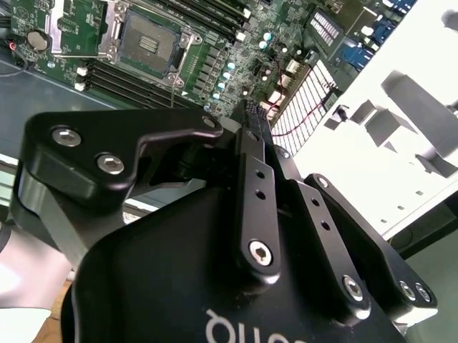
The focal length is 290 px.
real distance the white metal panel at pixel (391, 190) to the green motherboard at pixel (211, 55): 14.3 inches
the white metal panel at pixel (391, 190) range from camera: 18.3 inches
